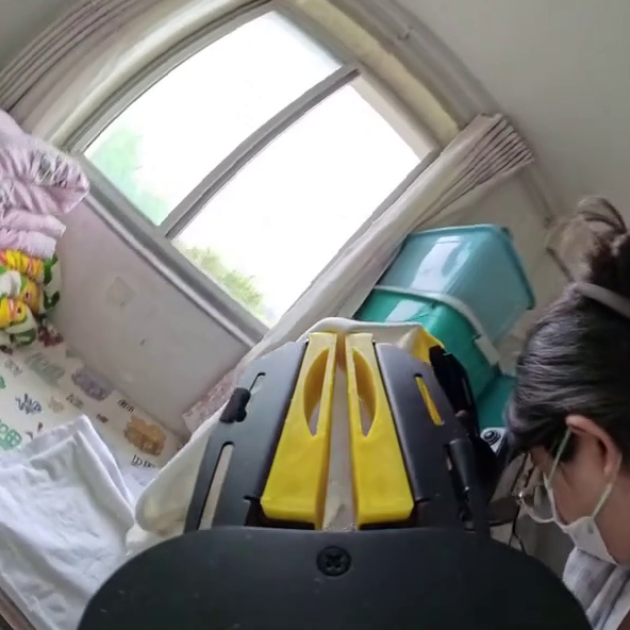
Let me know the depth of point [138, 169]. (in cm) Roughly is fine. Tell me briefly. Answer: The camera sees point [138, 169] at a depth of 128 cm.
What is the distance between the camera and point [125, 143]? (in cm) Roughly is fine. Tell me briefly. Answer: The depth of point [125, 143] is 124 cm.
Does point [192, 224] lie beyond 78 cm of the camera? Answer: yes
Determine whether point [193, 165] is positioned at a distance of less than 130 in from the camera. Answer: yes
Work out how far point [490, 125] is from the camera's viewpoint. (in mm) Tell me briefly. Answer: Seen from the camera, point [490, 125] lies at a depth of 1311 mm.
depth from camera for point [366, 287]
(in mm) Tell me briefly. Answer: In camera coordinates, point [366, 287] has a depth of 1168 mm.
